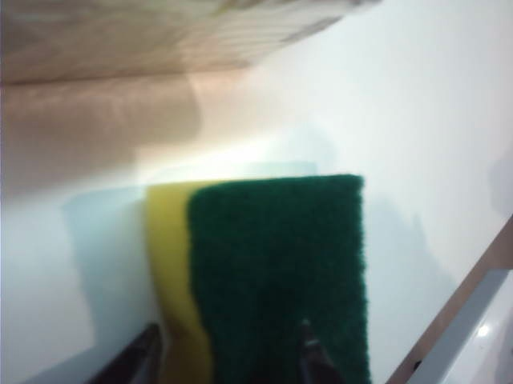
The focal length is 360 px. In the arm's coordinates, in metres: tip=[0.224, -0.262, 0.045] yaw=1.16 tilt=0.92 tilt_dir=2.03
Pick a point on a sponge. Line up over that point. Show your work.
Sponge: pixel (253, 258)
Spot straight below the gripper: (227, 338)
Error right in the image: about 0.001 m
Error up in the image: about 0.021 m
Image right, in the arm's axes = (cos(yaw), sin(yaw)) = (cos(1.16), sin(1.16)) = (0.399, 0.917)
Image up, in the arm's axes = (-sin(yaw), cos(yaw)) = (-0.917, 0.399)
Move = error right * image right + error up * image up = 0.001 * (0.399, 0.917) + 0.021 * (-0.917, 0.399) = (-0.019, 0.009) m
New position = tip + move = (0.224, -0.262) + (-0.019, 0.009) = (0.205, -0.253) m
Distance to move = sqrt((-0.019)^2 + 0.009^2) = 0.021 m
Lined up before the move (within 0.02 m)? 0.021 >= 0.02, so no
